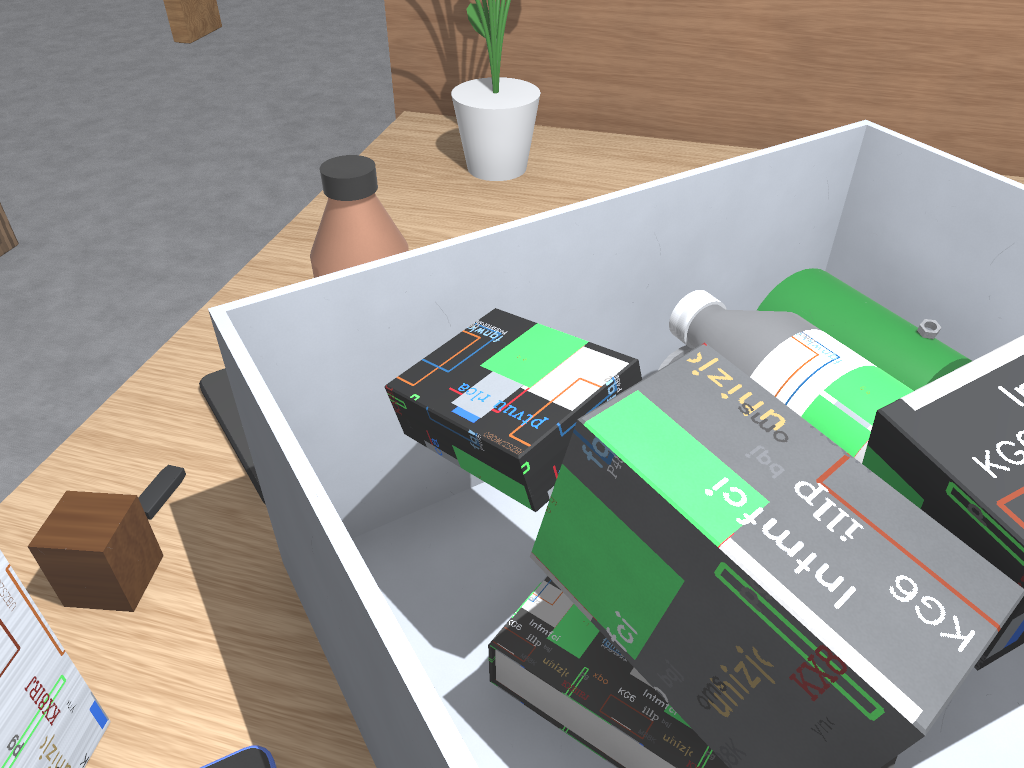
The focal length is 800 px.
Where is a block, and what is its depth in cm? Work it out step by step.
Position in the image: (97, 550)
Edge pixels: (28, 545), (163, 555)
Size in the image = √((163 - 28)² + (555 - 545)²) = 135 px
Real size ≈ 6.8 cm
Depth = focal length · real size / size in the image = 800 · 6.8 / 135 = 40.3 cm
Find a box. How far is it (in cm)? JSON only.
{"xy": [508, 400], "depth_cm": 31.2}
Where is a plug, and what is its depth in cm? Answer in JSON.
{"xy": [161, 489], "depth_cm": 47.8}
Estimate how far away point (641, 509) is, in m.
0.23
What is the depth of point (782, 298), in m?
0.49
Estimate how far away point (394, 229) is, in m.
0.46
